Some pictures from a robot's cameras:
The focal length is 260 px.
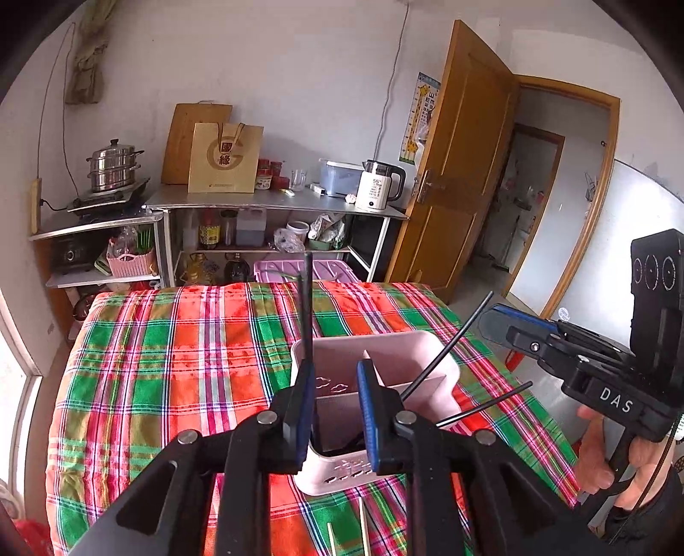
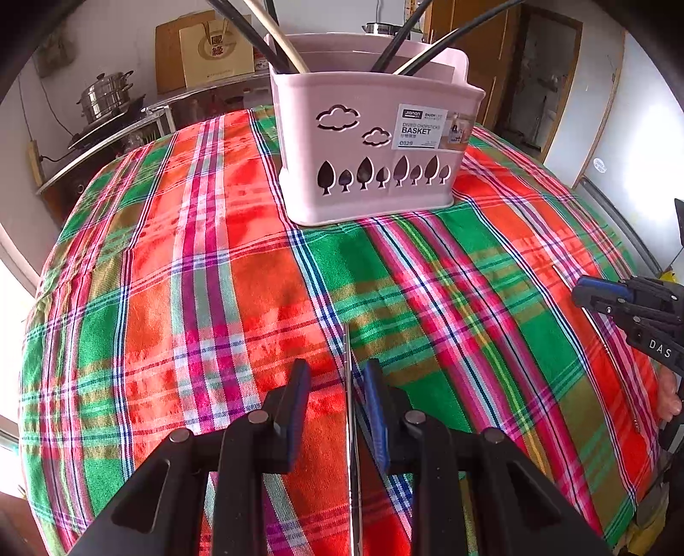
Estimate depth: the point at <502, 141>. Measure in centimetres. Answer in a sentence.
Looking through the camera, the point at <502, 141> is about 35 cm away.
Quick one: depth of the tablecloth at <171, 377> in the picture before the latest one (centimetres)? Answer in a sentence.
The camera sees the tablecloth at <171, 377> in the picture before the latest one at a depth of 29 cm.
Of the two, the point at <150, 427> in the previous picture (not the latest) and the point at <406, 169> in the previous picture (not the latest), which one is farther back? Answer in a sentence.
Seen from the camera, of the point at <150, 427> in the previous picture (not the latest) and the point at <406, 169> in the previous picture (not the latest) the further one is the point at <406, 169> in the previous picture (not the latest).
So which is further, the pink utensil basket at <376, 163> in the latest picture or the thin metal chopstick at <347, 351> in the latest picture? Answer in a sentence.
Of the pink utensil basket at <376, 163> in the latest picture and the thin metal chopstick at <347, 351> in the latest picture, the more remote from the camera is the pink utensil basket.
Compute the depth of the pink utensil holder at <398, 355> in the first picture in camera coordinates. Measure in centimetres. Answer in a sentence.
Relative to the camera, the pink utensil holder at <398, 355> in the first picture sits at a depth of 27 cm.
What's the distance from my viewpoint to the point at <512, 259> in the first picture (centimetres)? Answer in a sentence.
The distance between the lens and the point at <512, 259> in the first picture is 334 cm.
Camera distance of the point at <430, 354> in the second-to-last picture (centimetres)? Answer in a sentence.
Relative to the camera, the point at <430, 354> in the second-to-last picture sits at a depth of 26 cm.
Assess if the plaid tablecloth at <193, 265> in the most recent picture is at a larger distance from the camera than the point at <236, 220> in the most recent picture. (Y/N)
N.
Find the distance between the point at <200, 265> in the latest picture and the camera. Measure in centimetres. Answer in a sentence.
The distance between the lens and the point at <200, 265> in the latest picture is 16 cm.
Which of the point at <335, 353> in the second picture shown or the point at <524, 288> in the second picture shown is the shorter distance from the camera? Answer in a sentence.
For the point at <335, 353> in the second picture shown versus the point at <524, 288> in the second picture shown, closer to the camera is the point at <335, 353> in the second picture shown.
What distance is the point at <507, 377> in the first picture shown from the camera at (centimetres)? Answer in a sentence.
The depth of the point at <507, 377> in the first picture shown is 42 cm.
